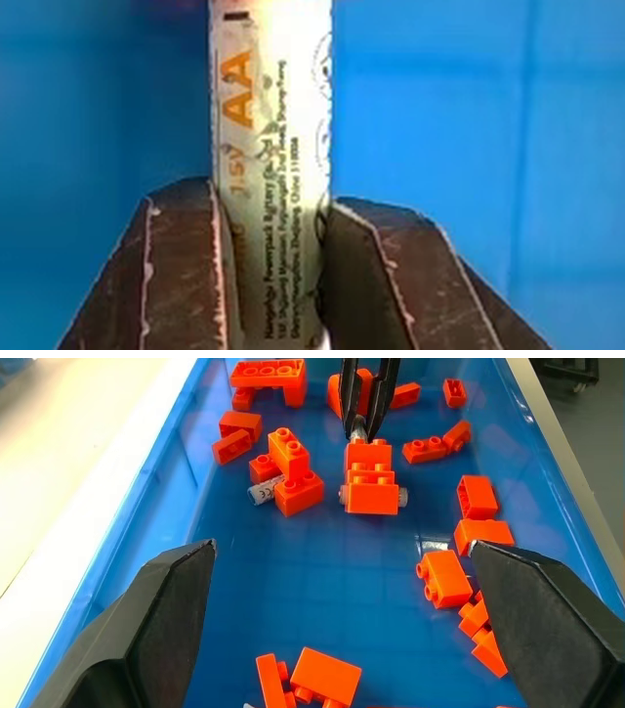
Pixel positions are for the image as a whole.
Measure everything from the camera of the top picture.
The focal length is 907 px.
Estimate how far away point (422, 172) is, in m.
0.116
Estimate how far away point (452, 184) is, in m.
0.118
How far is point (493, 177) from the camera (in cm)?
11.9
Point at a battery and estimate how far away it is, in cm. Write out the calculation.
Pixel: (270, 140)
Edges: (220, 194), (331, 194)
Apparent span = 331 - 220 = 111 px
Physical span: about 1.3 cm
Depth = focal length * physical span / apparent span = 907 * 1.3 / 111 = 10.6 cm
